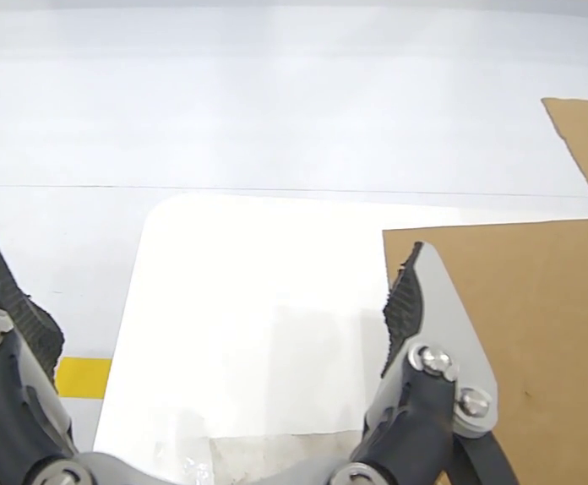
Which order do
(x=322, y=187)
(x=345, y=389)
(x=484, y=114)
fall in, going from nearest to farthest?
(x=345, y=389) < (x=322, y=187) < (x=484, y=114)

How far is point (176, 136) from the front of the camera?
147.0 cm

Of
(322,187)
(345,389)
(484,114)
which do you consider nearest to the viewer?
(345,389)

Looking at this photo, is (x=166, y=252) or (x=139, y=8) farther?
(x=139, y=8)

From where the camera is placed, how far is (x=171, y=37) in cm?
189.6

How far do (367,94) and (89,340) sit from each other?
1.465 meters

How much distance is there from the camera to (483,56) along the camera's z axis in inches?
83.82

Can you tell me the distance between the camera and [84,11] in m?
1.983

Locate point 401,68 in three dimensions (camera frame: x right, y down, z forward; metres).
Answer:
(0.493, -0.804, 1.960)

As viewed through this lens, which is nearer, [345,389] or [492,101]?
[345,389]

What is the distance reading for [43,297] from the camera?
1020mm

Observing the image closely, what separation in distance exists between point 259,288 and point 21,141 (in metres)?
1.436

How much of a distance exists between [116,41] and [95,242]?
124.0 cm

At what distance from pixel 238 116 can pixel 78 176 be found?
666 millimetres

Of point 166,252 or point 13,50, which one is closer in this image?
point 166,252

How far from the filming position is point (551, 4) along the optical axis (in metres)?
2.627

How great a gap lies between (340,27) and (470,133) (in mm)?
921

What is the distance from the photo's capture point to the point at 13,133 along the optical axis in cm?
136.5

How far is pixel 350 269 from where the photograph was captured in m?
0.433

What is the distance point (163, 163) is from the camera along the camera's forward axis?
1.376 meters

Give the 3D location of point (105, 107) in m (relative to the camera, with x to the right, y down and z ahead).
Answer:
(-0.759, -0.553, 1.515)

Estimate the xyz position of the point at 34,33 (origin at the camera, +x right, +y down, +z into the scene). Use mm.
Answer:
(-1317, -1088, 1795)

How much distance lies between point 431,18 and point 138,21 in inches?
62.70
